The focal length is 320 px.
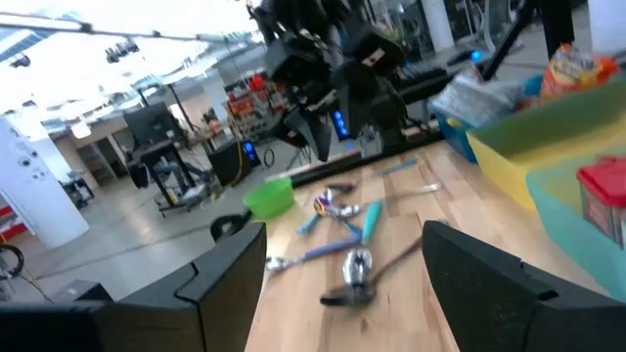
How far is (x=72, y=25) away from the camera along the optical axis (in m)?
3.749

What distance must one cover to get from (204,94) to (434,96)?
15.424 feet

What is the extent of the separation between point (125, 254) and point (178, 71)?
2.935 meters

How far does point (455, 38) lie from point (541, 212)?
16.411 feet

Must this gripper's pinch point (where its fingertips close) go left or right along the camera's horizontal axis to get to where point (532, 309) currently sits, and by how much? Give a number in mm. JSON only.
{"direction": "right", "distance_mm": 31}

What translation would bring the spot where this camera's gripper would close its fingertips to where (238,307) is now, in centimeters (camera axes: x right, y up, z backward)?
(-3.0, -1.3, 3.0)

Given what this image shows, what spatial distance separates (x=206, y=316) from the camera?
0.205 feet

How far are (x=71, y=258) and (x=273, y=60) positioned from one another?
17.494 ft

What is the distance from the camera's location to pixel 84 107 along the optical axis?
16.477 ft

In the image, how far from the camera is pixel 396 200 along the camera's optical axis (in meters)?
0.547

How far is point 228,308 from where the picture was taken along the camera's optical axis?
7.3 cm

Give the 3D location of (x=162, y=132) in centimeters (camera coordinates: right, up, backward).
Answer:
(-186.2, 57.0, -383.6)

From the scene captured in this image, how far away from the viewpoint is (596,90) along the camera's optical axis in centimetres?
49.3

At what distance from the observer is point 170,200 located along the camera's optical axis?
4457 mm

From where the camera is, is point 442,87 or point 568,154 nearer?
point 568,154

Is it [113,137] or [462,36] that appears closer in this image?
[462,36]

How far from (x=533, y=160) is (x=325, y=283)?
1.293 feet

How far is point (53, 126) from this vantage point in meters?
4.976

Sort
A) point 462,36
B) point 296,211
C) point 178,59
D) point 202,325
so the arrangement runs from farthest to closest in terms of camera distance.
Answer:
point 178,59 > point 462,36 > point 296,211 > point 202,325

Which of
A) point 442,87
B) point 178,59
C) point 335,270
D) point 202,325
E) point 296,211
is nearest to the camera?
point 202,325

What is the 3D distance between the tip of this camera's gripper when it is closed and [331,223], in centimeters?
46.1

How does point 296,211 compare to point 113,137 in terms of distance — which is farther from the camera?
point 113,137

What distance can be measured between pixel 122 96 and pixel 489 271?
6079mm

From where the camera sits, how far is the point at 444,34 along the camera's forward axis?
4.515 metres

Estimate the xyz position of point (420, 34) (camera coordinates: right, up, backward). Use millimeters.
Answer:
(1492, 2070, -4505)

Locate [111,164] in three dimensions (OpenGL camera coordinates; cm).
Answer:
(-344.1, 24.5, -530.2)

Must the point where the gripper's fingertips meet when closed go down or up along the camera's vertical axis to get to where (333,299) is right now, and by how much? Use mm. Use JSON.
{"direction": "down", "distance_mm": 114}
